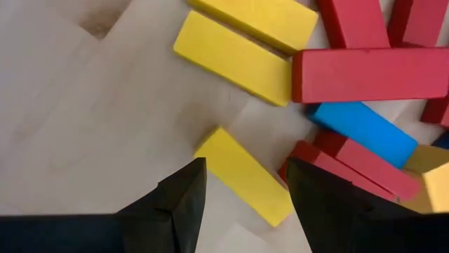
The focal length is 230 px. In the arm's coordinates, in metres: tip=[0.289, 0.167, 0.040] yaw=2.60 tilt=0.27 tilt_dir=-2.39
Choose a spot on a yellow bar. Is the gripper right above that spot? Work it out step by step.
Yellow bar: at (246, 175)
Where the gripper would land: (238, 152)
Offset right in the picture ≈ 0.005 m
Offset up in the picture ≈ -0.014 m
Picture right, in the arm's axes = (cos(yaw), sin(yaw)) = (cos(2.60), sin(2.60)) = (-0.857, 0.516)
Picture up, in the arm's axes = (-sin(yaw), cos(yaw)) = (-0.516, -0.857)
Move = offset right × picture right + offset up × picture up = 0.005 × (-0.857, 0.516) + (-0.014) × (-0.516, -0.857) = (0.003, 0.015) m
New position = tip + move = (0.289, 0.167) + (0.003, 0.015) = (0.292, 0.182) m
Length of the move = √(0.003² + 0.015²) = 0.015 m
Lined up (within 0.02 m)? 0.015 < 0.02, so yes
